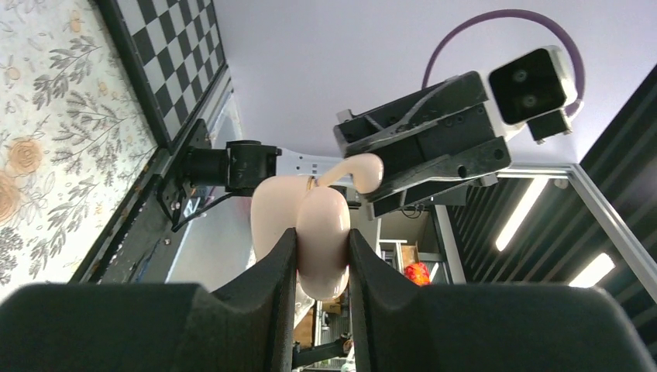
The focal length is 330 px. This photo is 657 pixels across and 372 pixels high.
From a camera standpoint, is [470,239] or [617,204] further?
[470,239]

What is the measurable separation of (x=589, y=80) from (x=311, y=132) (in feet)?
2.19

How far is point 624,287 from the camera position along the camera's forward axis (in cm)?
241.7

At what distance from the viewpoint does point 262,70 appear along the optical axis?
2.502ft

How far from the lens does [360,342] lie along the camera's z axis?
0.10 m

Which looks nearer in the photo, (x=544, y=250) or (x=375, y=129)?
(x=375, y=129)

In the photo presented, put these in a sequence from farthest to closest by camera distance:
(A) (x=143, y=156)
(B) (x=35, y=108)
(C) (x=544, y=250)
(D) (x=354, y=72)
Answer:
(C) (x=544, y=250) → (D) (x=354, y=72) → (A) (x=143, y=156) → (B) (x=35, y=108)

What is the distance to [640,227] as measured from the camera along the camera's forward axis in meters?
2.11

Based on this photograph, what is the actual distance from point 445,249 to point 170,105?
16.083ft

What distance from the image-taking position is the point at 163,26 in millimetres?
438

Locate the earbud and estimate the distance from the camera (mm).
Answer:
(363, 170), 151 mm

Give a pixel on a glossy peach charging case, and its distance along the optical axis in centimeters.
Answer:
(319,224), 13.2 centimeters

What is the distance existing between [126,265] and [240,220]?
0.47m

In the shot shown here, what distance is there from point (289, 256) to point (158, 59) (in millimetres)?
427

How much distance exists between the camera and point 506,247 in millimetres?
3746

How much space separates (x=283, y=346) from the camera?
0.302 ft

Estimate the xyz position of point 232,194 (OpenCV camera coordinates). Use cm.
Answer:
(-15.5, 0.9, 53.0)

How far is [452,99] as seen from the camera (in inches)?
8.16

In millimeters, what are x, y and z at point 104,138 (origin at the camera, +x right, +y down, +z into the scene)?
(-246, -56, 361)
